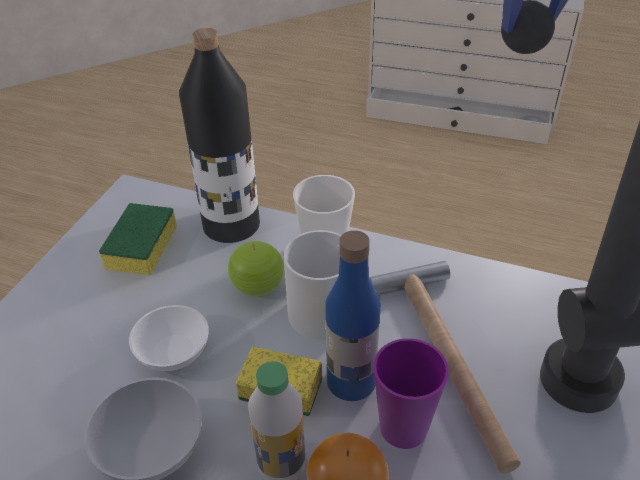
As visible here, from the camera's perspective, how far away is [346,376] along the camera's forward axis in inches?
30.57

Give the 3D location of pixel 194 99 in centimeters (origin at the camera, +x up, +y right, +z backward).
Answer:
(17.7, -15.9, -86.1)

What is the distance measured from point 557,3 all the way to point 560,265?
1.515 metres

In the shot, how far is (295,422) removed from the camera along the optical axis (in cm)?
66.7

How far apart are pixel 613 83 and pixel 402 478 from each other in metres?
2.850

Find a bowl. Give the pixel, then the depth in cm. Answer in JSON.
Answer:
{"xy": [169, 337], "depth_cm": 88.0}

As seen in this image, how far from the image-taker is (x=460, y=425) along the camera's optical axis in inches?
30.76

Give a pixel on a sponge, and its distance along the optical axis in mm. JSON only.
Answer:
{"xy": [138, 239], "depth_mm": 971}

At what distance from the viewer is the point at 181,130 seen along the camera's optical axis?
113.51 inches

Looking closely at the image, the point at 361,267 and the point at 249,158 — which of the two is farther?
the point at 249,158

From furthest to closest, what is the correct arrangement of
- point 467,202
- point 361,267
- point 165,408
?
point 467,202 → point 165,408 → point 361,267

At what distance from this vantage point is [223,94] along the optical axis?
860 mm

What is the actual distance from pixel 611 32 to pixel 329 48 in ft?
4.746

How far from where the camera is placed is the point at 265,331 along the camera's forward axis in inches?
35.02

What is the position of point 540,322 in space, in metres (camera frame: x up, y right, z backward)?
(-0.108, 0.289, -0.892)

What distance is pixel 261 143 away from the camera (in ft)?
9.190

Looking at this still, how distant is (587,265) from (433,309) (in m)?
1.551

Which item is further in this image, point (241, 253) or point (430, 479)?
point (241, 253)

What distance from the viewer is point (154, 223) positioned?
3.268ft
